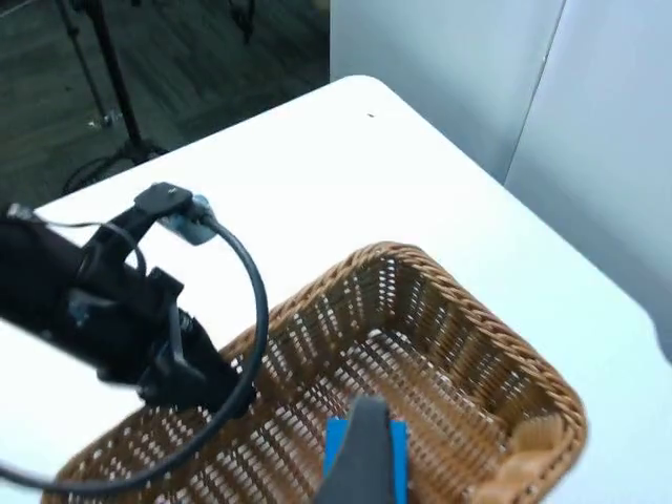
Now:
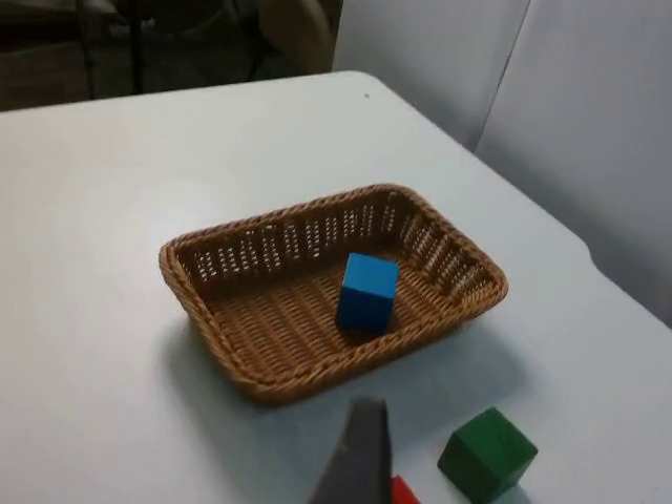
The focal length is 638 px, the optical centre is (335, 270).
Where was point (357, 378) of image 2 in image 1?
out of view
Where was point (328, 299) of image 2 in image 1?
hidden
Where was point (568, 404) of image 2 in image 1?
out of view
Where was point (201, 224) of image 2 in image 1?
hidden
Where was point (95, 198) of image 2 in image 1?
[59, 359]
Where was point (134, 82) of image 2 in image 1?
[116, 84]
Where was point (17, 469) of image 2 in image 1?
out of view
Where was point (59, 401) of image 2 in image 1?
out of view
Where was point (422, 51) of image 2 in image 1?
[435, 46]
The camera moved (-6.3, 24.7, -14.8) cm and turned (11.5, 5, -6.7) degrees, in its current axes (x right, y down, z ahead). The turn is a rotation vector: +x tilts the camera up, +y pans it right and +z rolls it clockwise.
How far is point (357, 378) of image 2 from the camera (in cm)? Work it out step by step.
Match in image 1: out of view, so can't triangulate
Depth by eye ~ 58.8 cm
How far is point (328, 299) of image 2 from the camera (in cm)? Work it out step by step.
Match in image 1: hidden, so can't triangulate
Depth by eye ~ 64.7 cm
